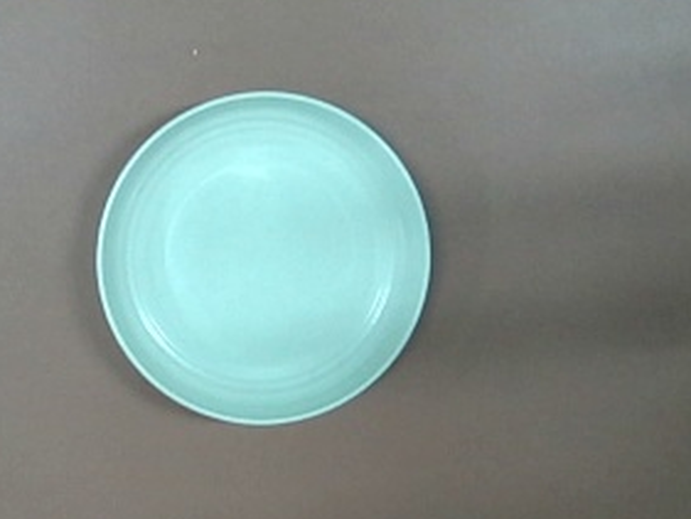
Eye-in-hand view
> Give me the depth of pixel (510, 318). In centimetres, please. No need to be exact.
56
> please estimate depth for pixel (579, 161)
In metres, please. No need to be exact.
0.56
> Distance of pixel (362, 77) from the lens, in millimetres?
537
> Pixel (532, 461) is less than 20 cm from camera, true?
Nope.
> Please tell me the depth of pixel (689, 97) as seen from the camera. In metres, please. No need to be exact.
0.56
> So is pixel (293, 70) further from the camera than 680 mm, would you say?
Nope.
